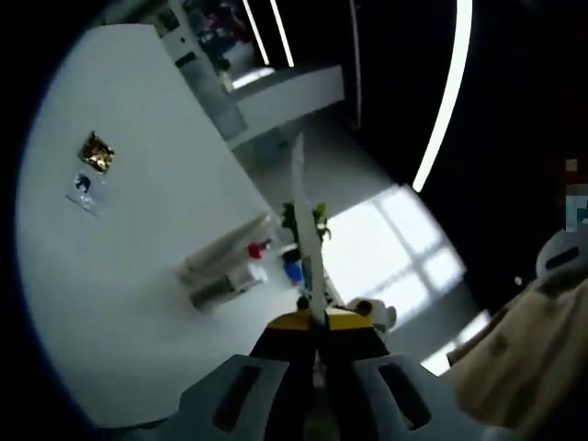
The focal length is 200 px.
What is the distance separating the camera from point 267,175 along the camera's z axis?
2946mm

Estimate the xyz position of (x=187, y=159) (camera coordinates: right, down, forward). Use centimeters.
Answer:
(-35.8, -19.1, 45.3)

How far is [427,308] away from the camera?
2016 millimetres

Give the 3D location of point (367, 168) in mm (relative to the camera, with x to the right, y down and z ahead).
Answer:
(867, -899, 2878)

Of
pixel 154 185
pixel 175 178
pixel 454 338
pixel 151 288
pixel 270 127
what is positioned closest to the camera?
pixel 151 288

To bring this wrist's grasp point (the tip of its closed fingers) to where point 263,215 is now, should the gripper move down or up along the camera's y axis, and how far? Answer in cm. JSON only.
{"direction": "up", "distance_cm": 6.4}

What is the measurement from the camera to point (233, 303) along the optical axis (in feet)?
1.206

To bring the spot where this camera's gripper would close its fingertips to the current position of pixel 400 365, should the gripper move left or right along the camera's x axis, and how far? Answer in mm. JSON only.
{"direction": "right", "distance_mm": 34}

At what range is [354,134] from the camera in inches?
124.71

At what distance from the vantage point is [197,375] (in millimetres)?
162

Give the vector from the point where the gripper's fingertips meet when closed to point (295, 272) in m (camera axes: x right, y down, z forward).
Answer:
(-0.089, 0.196, 0.892)

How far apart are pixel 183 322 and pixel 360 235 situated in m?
2.438

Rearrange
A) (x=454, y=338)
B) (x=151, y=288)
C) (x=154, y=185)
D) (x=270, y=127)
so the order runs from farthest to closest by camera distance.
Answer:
(x=270, y=127) > (x=454, y=338) > (x=154, y=185) > (x=151, y=288)

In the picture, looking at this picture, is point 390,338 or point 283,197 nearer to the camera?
point 390,338

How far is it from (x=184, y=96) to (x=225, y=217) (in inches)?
23.15

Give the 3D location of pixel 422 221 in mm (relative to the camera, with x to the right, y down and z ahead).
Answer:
(1558, -60, 2466)

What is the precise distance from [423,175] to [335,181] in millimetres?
1266

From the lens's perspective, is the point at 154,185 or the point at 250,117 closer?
the point at 154,185

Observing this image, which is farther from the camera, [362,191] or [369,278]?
[362,191]

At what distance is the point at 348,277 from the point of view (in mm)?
2321

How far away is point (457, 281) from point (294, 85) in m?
3.497

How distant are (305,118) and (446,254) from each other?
3399 mm

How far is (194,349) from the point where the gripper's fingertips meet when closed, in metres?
0.209

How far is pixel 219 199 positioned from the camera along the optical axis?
581 millimetres

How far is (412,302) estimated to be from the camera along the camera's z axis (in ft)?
6.823

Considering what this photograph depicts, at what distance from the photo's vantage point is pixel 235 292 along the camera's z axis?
0.878 feet

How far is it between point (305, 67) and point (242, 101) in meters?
1.081
